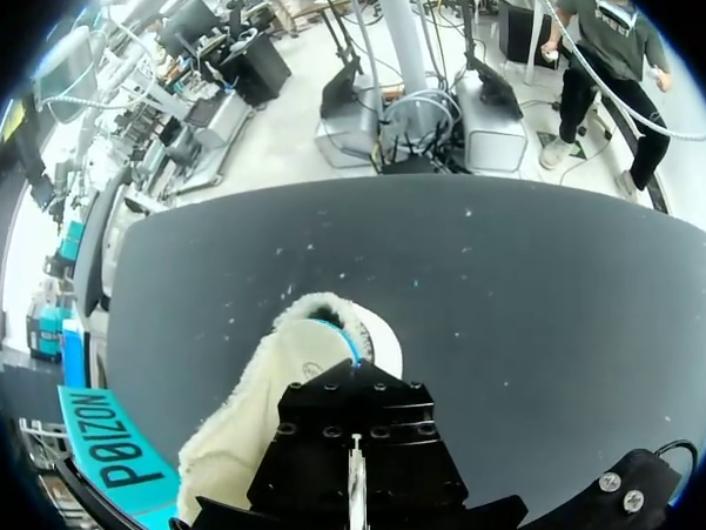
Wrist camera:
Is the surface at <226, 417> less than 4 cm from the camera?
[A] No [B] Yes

A

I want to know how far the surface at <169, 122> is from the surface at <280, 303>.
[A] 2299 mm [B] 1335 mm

A

